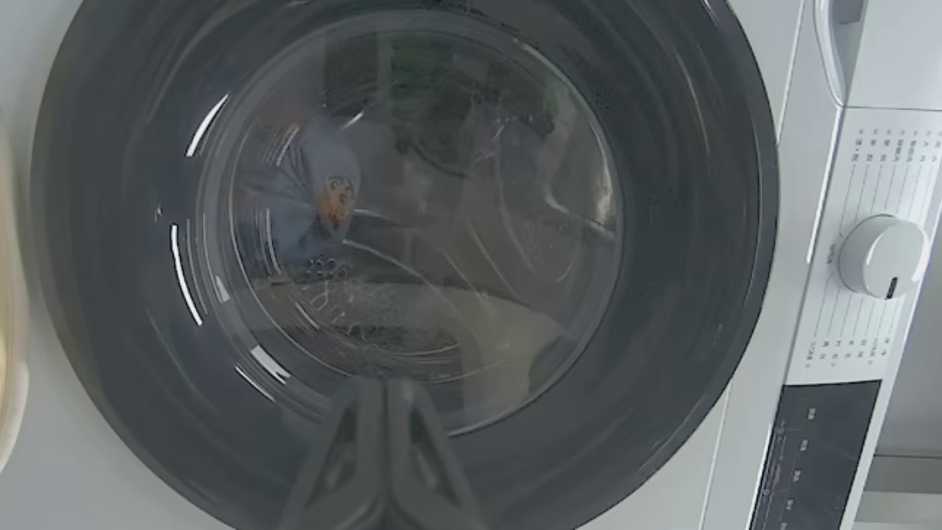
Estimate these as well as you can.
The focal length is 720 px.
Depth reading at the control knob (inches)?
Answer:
The distance from the camera to the control knob comes out to 17.7 inches.
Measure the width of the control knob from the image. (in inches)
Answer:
Width-wise, the control knob comes in at 2.1 inches.
